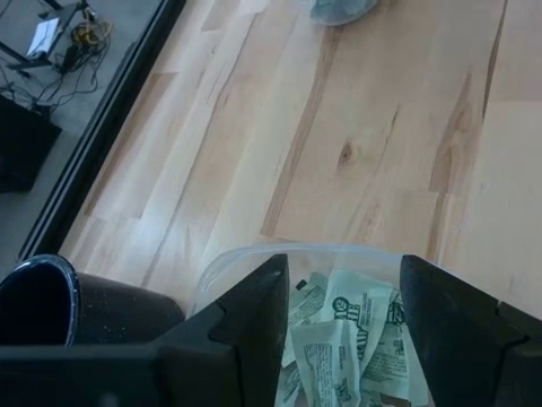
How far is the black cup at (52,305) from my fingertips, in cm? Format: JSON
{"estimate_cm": 21.8}
